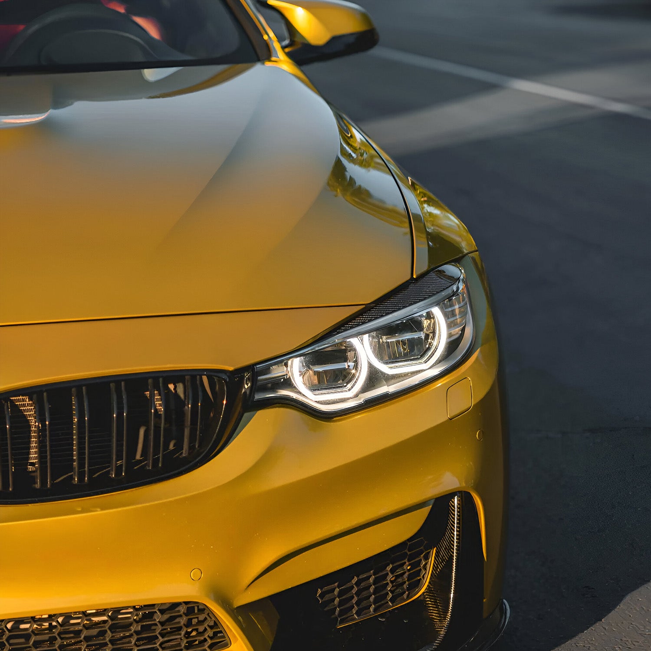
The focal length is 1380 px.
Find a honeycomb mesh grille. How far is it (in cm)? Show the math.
Position in the image: (380, 583)
Edges: (327, 612), (432, 553)
Size in the image = √((432 - 327)² + (612 - 553)²) = 120 px
True size ≈ 23.1 cm
Distance = focal length · true size / size in the image = 1380 · 23.1 / 120 = 265.7 cm
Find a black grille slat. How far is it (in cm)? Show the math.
Position in the image: (47, 439)
Edges: (45, 391), (49, 487)
Size in the image = √((49 - 45)² + (487 - 391)²) = 96 px
True size ≈ 17.2 cm
Distance = focal length · true size / size in the image = 1380 · 17.2 / 96 = 247.2 cm
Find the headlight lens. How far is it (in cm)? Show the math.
Position in the image: (376, 353)
Edges: (258, 402), (469, 310)
Size in the image = √((469 - 258)² + (402 - 310)²) = 230 px
True size ≈ 43.8 cm
Distance = focal length · true size / size in the image = 1380 · 43.8 / 230 = 262.8 cm
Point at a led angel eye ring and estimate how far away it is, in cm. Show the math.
Position in the image: (407, 365)
Edges: (376, 366), (446, 335)
Size in the image = √((446 - 376)² + (366 - 335)²) = 77 px
True size ≈ 15.0 cm
Distance = focal length · true size / size in the image = 1380 · 15.0 / 77 = 268.8 cm
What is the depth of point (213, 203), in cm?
282.1
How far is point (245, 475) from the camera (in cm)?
245.8
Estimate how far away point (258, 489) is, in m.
2.46
